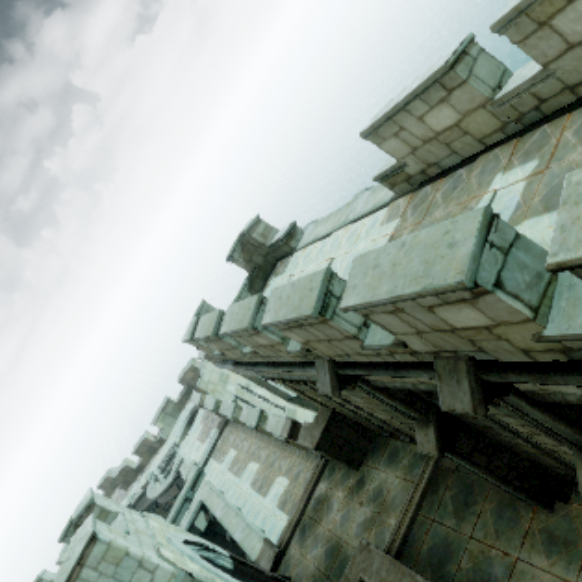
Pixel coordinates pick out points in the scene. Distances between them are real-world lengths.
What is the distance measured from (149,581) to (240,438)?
17.4 m

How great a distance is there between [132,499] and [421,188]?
37285mm

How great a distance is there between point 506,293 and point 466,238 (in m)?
0.51

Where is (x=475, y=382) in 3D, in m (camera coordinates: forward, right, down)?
(5.86, 1.80, 0.91)

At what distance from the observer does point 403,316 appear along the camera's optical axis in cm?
576

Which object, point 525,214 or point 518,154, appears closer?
point 525,214

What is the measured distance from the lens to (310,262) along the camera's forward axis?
46.4 ft

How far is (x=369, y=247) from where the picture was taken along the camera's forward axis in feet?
35.4

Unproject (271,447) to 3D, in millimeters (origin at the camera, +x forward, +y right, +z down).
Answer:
(24098, -813, 6463)

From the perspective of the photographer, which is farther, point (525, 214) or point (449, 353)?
point (525, 214)

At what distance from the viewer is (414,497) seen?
1362 centimetres

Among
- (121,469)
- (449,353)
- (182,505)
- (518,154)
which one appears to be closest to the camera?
(449,353)

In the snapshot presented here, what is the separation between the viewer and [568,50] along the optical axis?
653cm

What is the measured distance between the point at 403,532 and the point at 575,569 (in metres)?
4.51

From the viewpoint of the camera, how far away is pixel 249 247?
1722cm

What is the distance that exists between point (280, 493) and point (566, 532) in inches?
493

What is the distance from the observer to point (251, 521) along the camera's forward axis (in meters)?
21.6

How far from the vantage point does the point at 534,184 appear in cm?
698

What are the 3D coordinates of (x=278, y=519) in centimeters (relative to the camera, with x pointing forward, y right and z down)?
(1983, -42, 778)

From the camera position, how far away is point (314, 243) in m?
14.7

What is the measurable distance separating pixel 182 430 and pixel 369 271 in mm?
36416

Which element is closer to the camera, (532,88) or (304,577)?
(532,88)

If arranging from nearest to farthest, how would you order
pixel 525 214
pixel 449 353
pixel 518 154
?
pixel 449 353
pixel 525 214
pixel 518 154
